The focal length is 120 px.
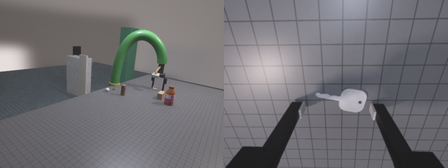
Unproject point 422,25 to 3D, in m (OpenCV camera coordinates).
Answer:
(0.073, -0.050, 0.102)

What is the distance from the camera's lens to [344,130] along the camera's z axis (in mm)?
151

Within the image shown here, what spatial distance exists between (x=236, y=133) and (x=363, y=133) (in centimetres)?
16.4

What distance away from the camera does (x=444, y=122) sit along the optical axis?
0.142 meters

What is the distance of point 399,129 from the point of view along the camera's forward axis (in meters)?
0.148

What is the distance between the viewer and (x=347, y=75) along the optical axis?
0.399 ft

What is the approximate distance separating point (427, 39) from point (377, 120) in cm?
8.5

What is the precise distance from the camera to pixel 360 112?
5.48 inches

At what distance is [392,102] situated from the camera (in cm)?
13.3

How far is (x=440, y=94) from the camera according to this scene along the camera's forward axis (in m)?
0.128

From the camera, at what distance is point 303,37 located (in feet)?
0.354

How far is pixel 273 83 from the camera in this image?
0.416 feet

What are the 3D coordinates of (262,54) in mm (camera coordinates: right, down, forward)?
(-70, -28, 115)

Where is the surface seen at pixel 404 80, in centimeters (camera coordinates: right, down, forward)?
(6.9, -0.3, 12.2)

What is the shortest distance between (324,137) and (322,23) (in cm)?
13.2
